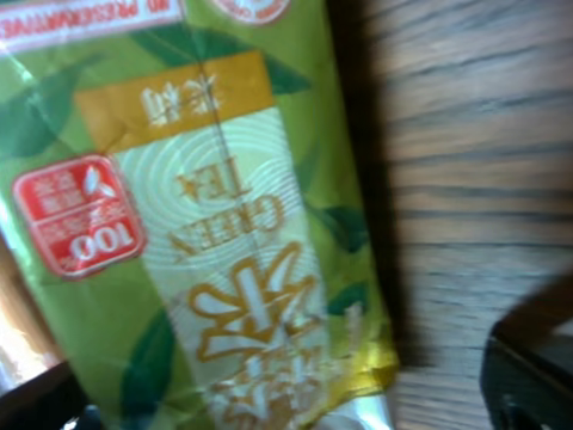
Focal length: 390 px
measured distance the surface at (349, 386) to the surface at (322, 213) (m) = 0.045
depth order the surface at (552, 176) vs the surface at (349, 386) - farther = surface at (349, 386)
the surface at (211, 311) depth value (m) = 0.071
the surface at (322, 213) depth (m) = 0.076
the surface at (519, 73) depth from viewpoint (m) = 0.068
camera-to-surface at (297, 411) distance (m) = 0.085
